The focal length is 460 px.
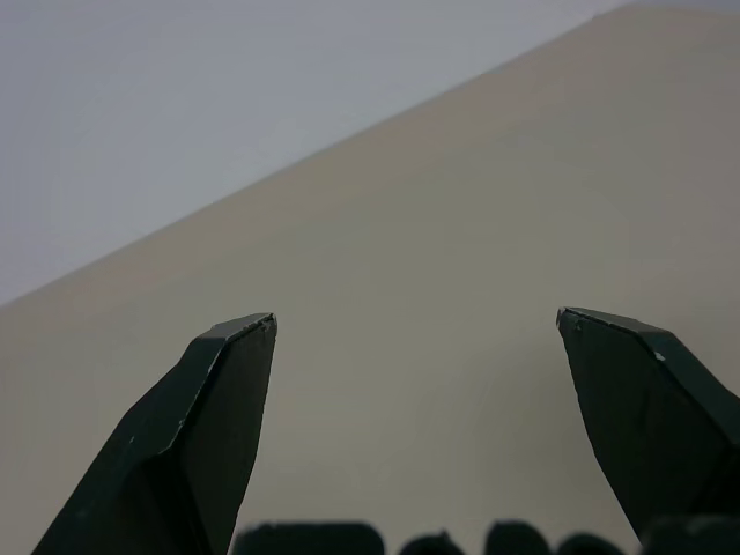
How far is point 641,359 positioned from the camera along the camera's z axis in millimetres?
73

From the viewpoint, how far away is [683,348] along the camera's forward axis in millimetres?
72

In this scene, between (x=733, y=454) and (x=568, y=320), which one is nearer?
(x=733, y=454)

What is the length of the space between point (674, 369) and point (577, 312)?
1.13 inches

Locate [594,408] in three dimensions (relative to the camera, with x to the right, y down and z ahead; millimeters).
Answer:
(44, 25, 87)

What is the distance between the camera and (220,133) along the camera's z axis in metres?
0.571

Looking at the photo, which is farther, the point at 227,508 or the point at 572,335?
the point at 572,335

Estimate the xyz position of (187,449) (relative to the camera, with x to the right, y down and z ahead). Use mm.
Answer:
(-24, 23, 60)

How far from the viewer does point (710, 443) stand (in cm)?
6.1

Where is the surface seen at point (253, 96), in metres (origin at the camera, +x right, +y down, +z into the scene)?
(-0.134, -0.219, 0.552)

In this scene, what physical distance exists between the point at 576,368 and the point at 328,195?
1.282ft

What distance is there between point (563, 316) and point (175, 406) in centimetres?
8.1

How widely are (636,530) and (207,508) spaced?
68mm

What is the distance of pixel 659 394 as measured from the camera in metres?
0.069

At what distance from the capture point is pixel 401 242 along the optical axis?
350 mm

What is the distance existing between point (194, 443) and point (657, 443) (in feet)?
0.226

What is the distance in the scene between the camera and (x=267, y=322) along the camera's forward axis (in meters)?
0.099

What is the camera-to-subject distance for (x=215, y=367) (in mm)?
70

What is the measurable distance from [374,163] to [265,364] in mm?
403

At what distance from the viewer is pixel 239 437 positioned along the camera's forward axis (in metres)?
0.077
